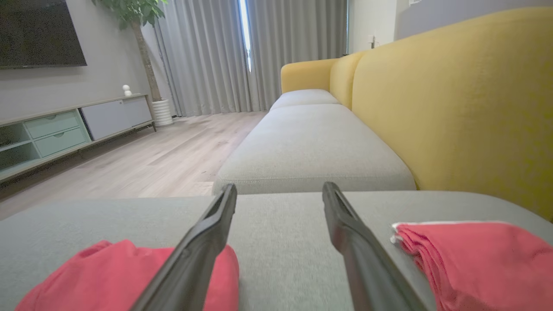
less depth (the spot at (328, 153) vs the spot at (480, 26)):
spot at (480, 26)
camera-to-spot at (514, 180) distance (mm):
429
dist the spot at (480, 26) to the spot at (328, 153) (mm):
407
camera proximity the spot at (57, 66) vs the spot at (309, 205):
spot at (309, 205)
